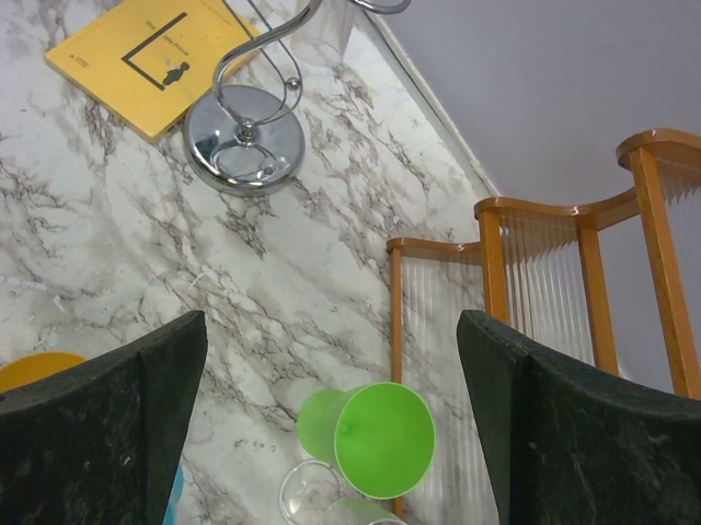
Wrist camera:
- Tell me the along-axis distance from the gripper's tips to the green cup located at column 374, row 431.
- The green cup located at column 374, row 431: 0.056 metres.
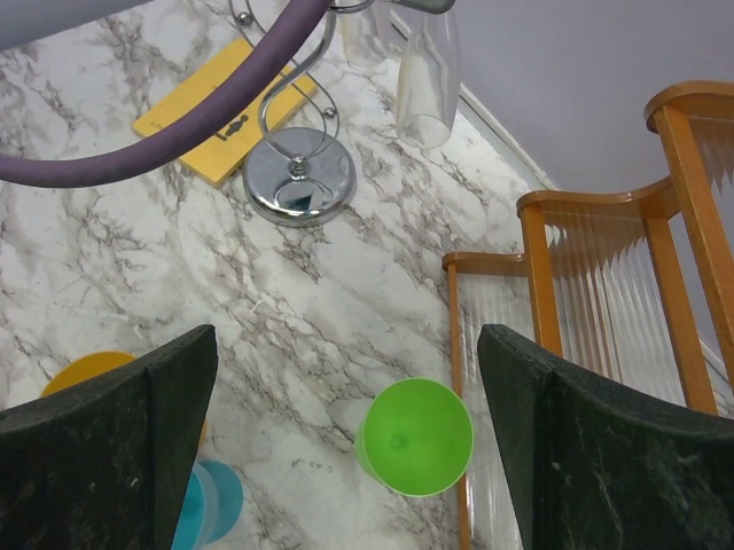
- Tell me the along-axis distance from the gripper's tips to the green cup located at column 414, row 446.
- The green cup located at column 414, row 446: 0.057 metres.
